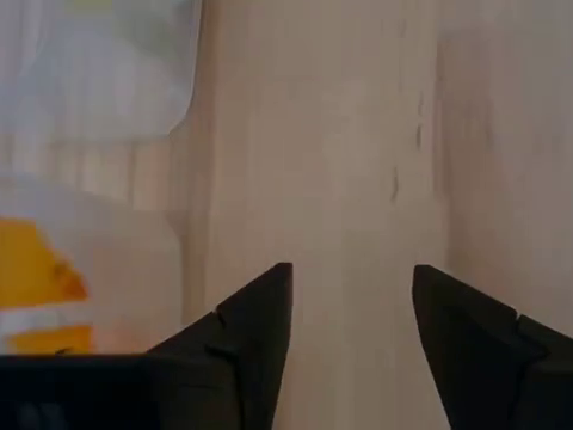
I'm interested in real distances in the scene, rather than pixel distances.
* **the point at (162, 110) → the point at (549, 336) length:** 20.7 centimeters
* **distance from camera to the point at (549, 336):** 6.2 centimeters
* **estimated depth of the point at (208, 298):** 19.8 centimeters
